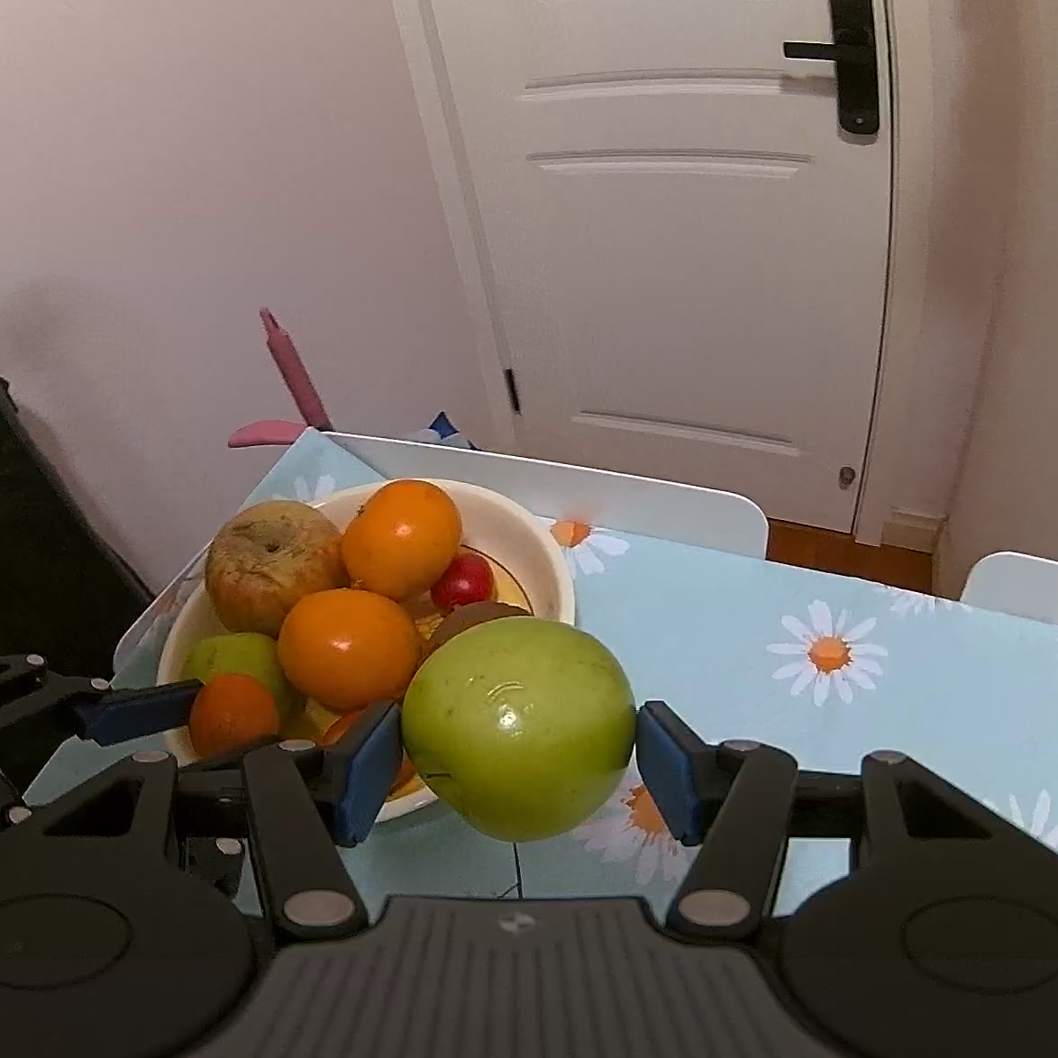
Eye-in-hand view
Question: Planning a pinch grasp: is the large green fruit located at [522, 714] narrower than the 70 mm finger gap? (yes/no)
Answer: Yes

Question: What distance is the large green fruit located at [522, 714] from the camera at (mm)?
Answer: 121

